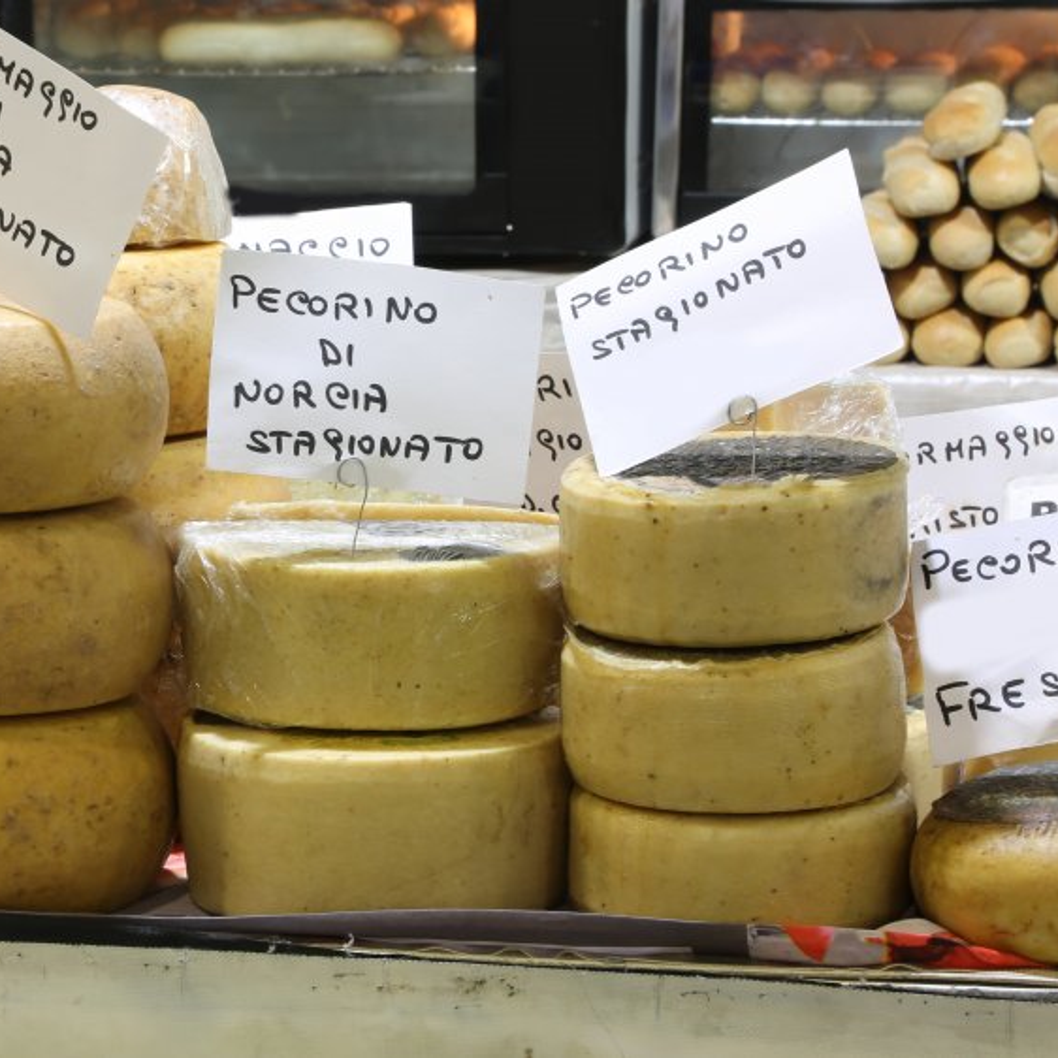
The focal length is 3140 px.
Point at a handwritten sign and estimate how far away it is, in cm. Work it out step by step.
Position in the image: (371, 375)
Edges: (213, 352), (529, 394)
Size in pixels = sqrt((529 - 213)^2 + (394 - 352)^2) = 319 px
True size: about 17.2 cm
Distance = focal length * true size / size in pixels = 3140 * 17.2 / 319 = 169.3 cm
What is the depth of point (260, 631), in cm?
164.5
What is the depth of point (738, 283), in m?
1.64
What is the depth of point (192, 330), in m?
1.84
